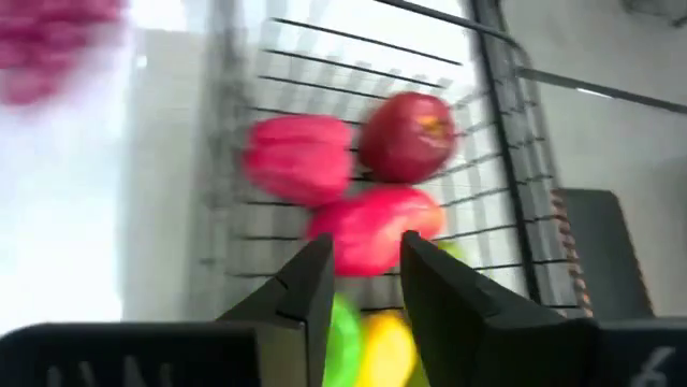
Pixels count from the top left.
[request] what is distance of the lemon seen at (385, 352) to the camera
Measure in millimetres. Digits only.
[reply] 234
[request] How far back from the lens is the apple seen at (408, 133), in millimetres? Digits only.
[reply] 254
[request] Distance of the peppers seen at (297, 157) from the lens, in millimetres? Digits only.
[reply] 239
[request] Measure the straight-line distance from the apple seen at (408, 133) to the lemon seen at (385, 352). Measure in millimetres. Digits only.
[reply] 153
